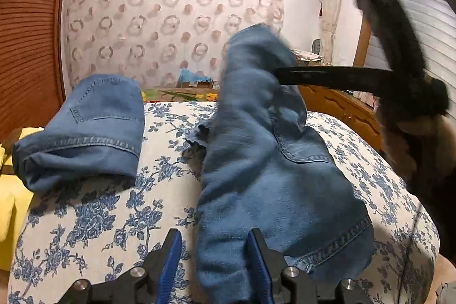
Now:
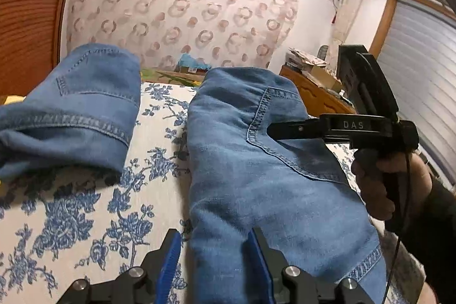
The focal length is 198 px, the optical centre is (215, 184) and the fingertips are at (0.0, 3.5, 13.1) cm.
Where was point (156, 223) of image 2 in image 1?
[165, 212]
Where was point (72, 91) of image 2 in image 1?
[86, 118]
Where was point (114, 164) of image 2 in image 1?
[128, 171]
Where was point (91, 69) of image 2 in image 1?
[99, 98]
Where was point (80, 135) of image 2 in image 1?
[99, 152]
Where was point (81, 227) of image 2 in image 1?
[106, 221]
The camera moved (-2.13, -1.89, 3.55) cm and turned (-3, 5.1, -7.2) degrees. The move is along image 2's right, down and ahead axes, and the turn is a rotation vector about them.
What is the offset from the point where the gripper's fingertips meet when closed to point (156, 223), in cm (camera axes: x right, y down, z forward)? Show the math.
Match in image 1: (165, 212)
Lens distortion: small
Corrected for the turn = (165, 212) rotated by (3, -5.1, 7.2) degrees = (144, 194)
Shift in y = 194 − 223 = -29 px
Pixels from centre = 194 − 184 = 10 px
Depth = (focal length × move down − pixels from centre × move ahead) / shift = (198 × (-1.89) − 10 × 3.55) / (-29) = (-374.22 − 35.5) / (-29) = -409.72 / (-29) = 14.1 cm
Right of the camera ≈ -4.4 cm
Down from the camera ≈ 3.0 cm
Offset = (right, down, depth) − fingertips = (-4.4, 3.0, 14.1) − (0.0, 3.5, 13.1) = (-4.4, -0.5, 1.0) cm
If I closed now, would that point be between the fingertips? maybe
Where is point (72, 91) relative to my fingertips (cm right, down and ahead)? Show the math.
Match in image 1: (86, 118)
Lens distortion: too large to triangulate
Depth by eye ≈ 16.6 cm
Right of the camera ≈ -16.6 cm
Down from the camera ≈ -10.8 cm
Offset = (right, down, depth) − fingertips = (-16.6, -10.8, 16.6) − (0.0, 3.5, 13.1) = (-16.6, -14.3, 3.5) cm
If I closed now, would that point be between the fingertips? no
